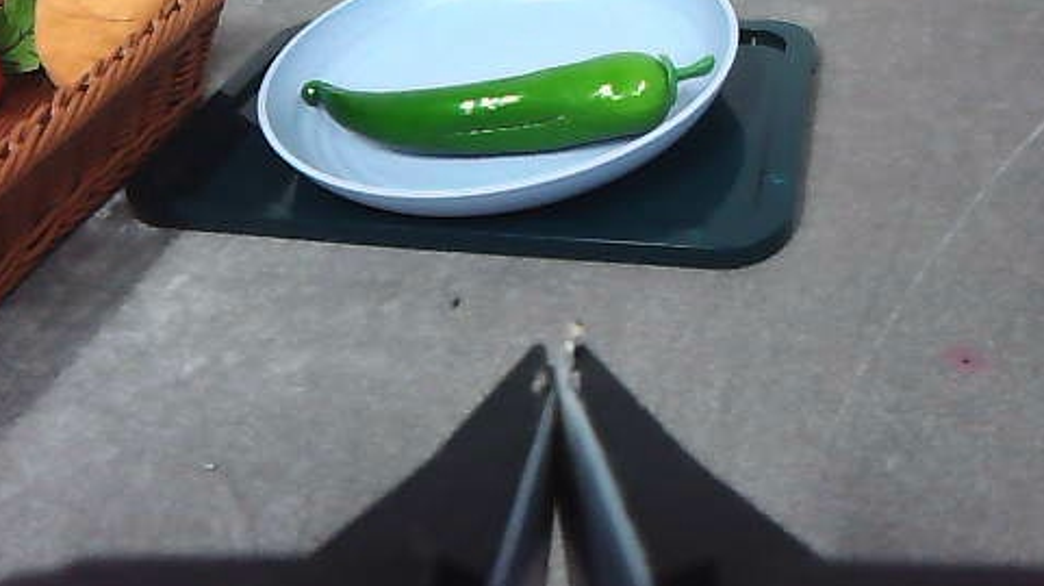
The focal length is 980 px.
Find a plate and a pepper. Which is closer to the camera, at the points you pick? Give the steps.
Plate: pixel (500, 11), depth ≈ 47.3 cm
Pepper: pixel (615, 96), depth ≈ 36.3 cm
Compare the depths: 36.3 < 47.3
Answer: pepper
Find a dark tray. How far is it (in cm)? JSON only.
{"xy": [717, 200], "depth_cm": 34.6}
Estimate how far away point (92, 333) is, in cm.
33.9
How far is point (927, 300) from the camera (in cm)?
30.0
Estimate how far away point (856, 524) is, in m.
0.242
